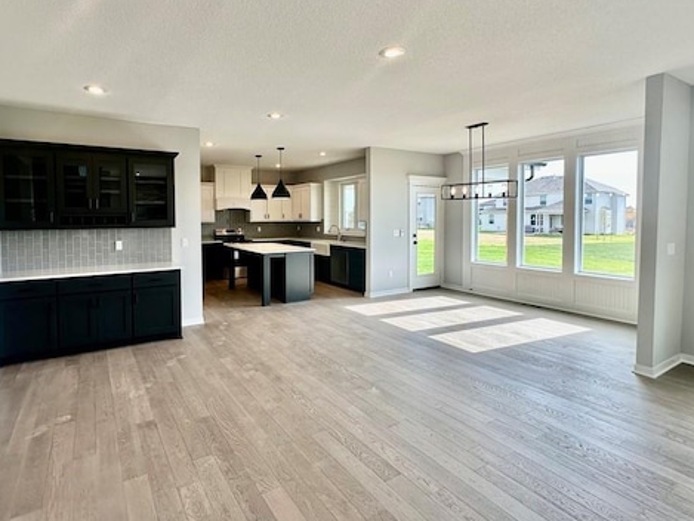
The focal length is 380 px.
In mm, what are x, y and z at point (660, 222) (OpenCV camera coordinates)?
(2766, -369, 3775)

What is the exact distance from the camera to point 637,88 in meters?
3.91

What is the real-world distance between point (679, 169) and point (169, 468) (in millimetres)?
4972

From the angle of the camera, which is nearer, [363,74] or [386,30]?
[386,30]

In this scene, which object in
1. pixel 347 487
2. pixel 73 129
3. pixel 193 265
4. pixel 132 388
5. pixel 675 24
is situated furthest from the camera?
pixel 193 265

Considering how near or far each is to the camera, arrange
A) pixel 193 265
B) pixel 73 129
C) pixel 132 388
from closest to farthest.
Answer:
1. pixel 132 388
2. pixel 73 129
3. pixel 193 265

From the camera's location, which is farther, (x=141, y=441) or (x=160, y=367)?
(x=160, y=367)

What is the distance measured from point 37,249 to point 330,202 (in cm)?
621

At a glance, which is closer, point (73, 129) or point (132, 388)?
point (132, 388)

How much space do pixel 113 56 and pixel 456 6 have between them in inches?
95.8

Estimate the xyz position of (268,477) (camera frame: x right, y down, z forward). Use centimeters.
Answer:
(-46, 121, 224)

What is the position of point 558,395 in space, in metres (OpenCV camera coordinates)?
(1.68, 1.07, 3.44)

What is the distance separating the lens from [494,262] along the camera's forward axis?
7305mm

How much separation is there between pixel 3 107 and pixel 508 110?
563cm

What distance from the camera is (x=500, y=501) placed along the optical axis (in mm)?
2193

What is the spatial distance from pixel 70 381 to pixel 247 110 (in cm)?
325

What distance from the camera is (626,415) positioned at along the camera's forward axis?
125 inches

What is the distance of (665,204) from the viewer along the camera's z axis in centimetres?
380

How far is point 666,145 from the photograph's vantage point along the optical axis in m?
3.72

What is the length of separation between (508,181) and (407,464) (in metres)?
5.24

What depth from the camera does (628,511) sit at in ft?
7.18

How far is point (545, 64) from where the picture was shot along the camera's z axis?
10.5 ft

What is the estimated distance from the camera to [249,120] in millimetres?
4665
